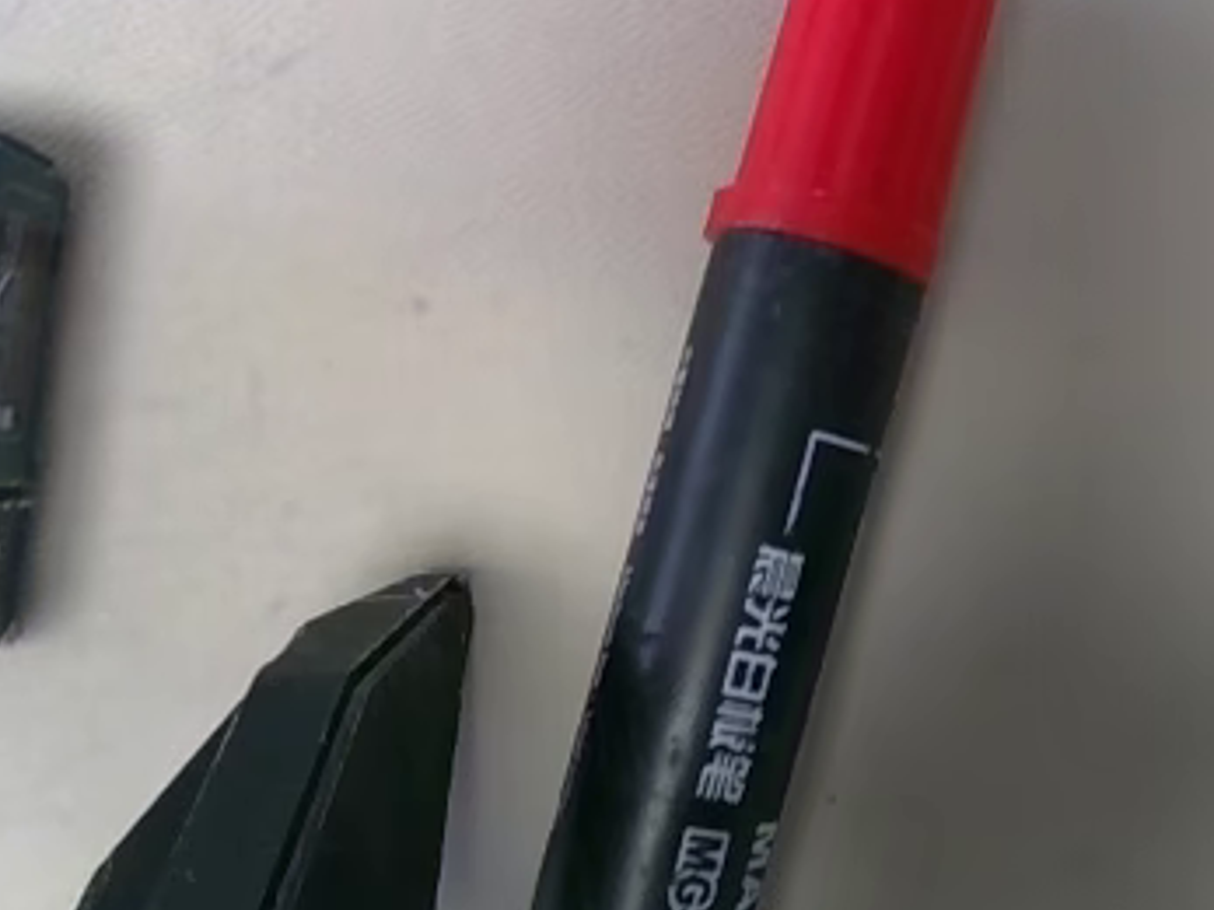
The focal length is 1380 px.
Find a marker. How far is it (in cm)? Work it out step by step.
Pixel: (827, 218)
Edge pixels: (625, 574), (831, 629)
Apparent size = √((831 − 625)² + (629 − 574)²) = 213 px
Real size ≈ 1.8 cm
Distance from the camera = focal length × real size ÷ apparent size = 1380 × 1.8 ÷ 213 = 11.7 cm
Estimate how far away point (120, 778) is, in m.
0.12
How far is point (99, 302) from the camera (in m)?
0.12
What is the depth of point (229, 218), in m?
0.12
